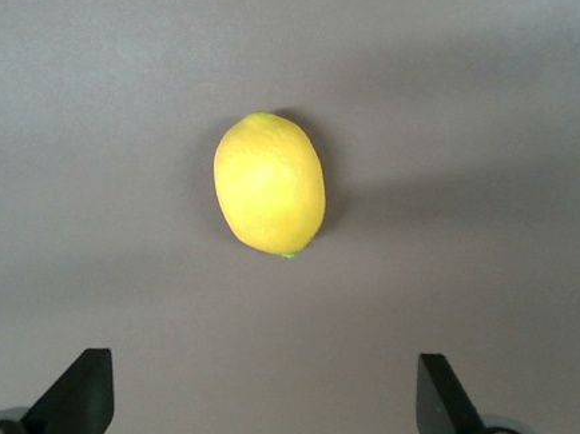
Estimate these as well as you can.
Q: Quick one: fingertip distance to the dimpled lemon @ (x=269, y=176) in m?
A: approx. 0.128m
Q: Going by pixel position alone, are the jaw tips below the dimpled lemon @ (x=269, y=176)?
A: yes
